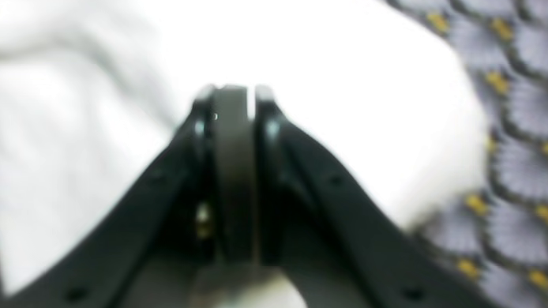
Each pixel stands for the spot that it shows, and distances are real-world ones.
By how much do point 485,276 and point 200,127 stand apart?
14.0 cm

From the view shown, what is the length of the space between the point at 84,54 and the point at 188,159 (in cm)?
10.6

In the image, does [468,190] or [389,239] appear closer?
[389,239]

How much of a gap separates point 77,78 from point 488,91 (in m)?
0.170

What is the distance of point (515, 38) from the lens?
0.621 feet

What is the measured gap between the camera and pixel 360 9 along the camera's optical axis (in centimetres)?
18.4

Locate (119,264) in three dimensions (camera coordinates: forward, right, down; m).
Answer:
(0.063, -0.023, 0.016)

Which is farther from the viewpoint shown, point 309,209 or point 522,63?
point 522,63

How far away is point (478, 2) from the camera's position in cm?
19.2

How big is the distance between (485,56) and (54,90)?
0.179 meters

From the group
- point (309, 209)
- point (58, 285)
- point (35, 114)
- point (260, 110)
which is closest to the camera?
point (58, 285)

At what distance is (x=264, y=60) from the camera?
0.176m

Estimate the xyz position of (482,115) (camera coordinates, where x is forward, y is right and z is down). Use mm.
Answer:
(184, 86, -16)

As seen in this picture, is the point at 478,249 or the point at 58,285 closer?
the point at 58,285

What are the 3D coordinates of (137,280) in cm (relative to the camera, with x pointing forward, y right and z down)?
(6.3, -2.0, 1.9)

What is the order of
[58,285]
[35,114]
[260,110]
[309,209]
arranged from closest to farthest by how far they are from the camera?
[58,285] → [309,209] → [260,110] → [35,114]

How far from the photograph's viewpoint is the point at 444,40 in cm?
18.9

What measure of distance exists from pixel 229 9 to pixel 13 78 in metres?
0.091

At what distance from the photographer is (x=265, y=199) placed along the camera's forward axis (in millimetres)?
98

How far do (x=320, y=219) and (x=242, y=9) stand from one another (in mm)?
126

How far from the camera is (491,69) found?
0.615 ft

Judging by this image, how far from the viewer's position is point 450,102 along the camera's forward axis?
0.176 meters

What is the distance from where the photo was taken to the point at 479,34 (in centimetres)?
19.0
